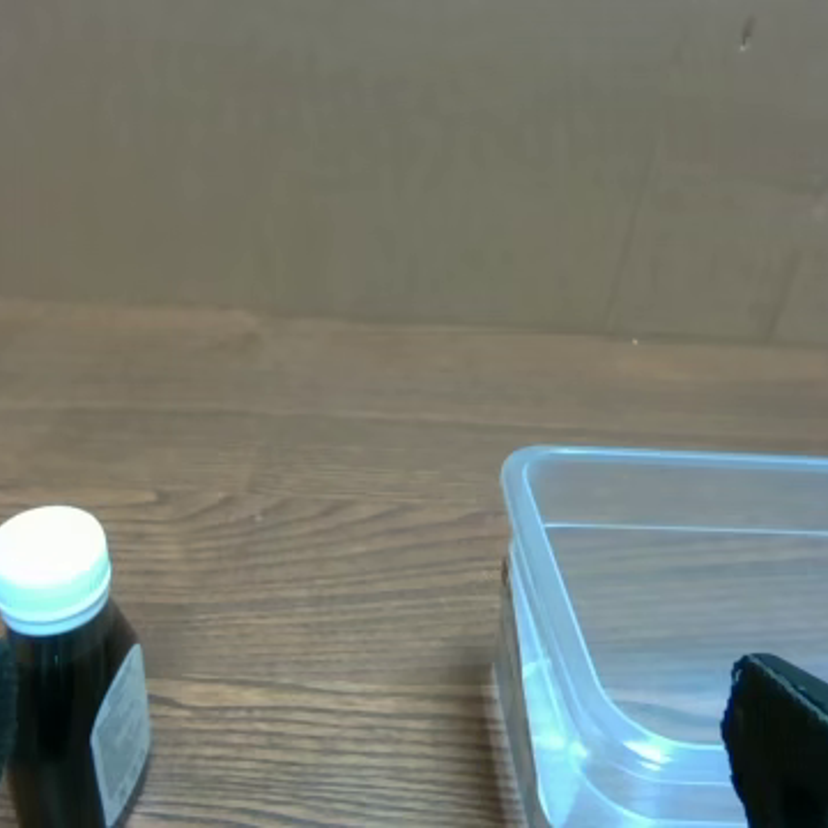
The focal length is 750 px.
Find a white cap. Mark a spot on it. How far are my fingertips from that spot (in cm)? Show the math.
Where the fingertips would meet: at (360, 681), depth ≈ 9.5 cm
White cap: at (47, 548), depth ≈ 19.3 cm
Ahead = object depth - fingertip depth = 19.3 - 9.5 = 9.8 cm
Right of the fingertips ≈ -8.2 cm
Down from the fingertips ≈ 0.0 cm
Straight-line distance = sqrt(ahead^2 + right^2 + down^2) = sqrt(9.8^2 + (-8.2)^2 + 0.0^2) = 12.8 cm
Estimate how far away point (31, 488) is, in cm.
38.9
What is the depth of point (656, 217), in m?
0.580
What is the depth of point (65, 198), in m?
0.562
